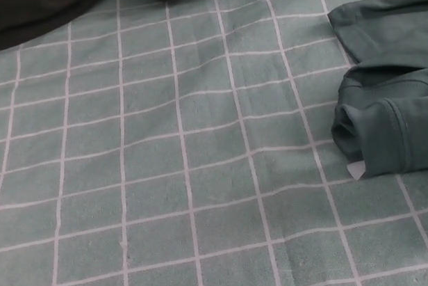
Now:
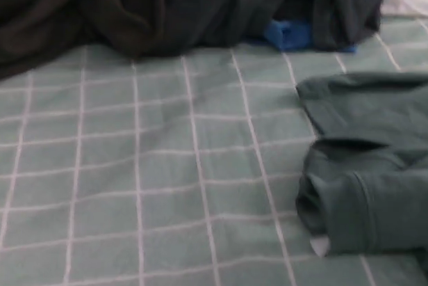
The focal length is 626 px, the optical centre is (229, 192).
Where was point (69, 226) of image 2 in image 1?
[122, 170]
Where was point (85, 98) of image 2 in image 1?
[122, 45]
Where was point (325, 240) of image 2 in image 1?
[361, 164]
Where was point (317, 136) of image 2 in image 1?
[350, 64]
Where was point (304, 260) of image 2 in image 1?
[342, 184]
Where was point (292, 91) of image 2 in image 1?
[324, 20]
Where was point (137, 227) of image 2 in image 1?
[184, 167]
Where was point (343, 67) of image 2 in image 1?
out of view
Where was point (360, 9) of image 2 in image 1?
out of view
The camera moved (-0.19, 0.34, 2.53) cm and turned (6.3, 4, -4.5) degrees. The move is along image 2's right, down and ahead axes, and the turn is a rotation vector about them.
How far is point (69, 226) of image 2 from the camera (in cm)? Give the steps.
In image 1: (122, 170)
Lens distortion: small
Without the rotation = (122, 170) rotated by (-6.3, -4, 4.5) degrees = (76, 229)
Parallax in x = 76 - 69 = 7 px, too small to triangulate
Depth by eye ≈ 43.9 cm
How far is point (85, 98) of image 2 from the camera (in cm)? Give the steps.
In image 1: (122, 45)
Lens distortion: small
Without the rotation = (122, 45) rotated by (-6.3, -4, 4.5) degrees = (88, 105)
Parallax in y = 105 - 98 = 7 px, too small to triangulate
Depth by eye ≈ 55.9 cm
